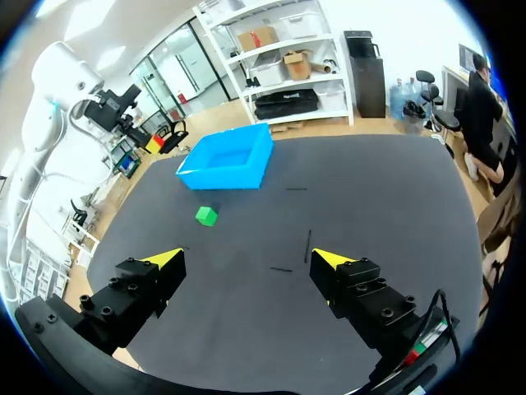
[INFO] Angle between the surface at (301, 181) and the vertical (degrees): 90 degrees
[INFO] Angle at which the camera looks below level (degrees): 47 degrees
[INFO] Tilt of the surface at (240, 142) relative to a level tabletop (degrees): 86 degrees
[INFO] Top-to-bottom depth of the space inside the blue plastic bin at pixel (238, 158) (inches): 3 inches
